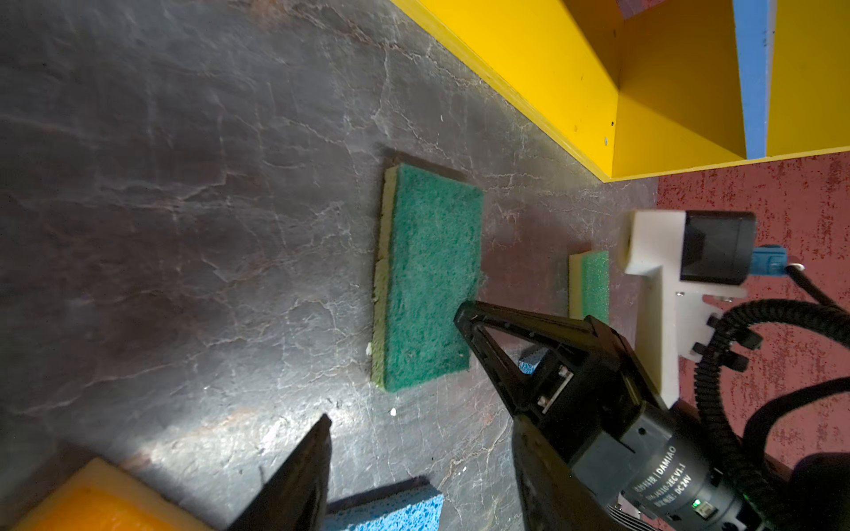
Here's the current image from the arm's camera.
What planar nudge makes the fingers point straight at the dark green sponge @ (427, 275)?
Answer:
6 mm right, 2 mm up.
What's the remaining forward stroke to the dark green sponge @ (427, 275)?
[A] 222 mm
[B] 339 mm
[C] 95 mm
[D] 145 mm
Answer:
[C]
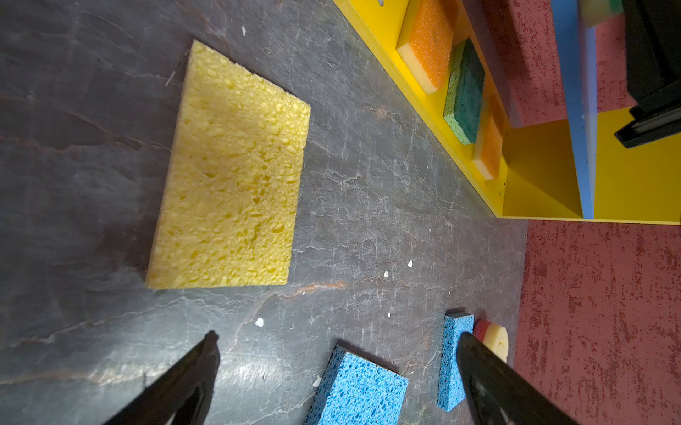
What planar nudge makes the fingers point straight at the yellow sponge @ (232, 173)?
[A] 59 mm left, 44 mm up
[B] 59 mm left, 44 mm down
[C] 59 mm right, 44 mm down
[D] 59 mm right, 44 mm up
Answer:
[A]
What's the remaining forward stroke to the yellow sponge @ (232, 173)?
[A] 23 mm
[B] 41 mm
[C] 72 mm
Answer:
[C]
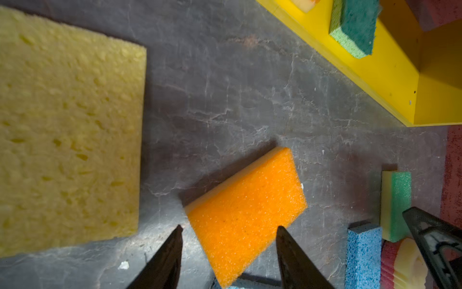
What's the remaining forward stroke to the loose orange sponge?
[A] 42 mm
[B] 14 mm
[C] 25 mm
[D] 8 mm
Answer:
[A]
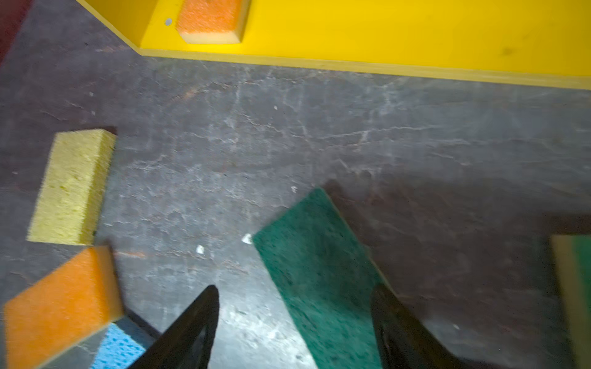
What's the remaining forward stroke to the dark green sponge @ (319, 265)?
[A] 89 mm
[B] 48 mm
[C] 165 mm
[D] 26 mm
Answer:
[B]
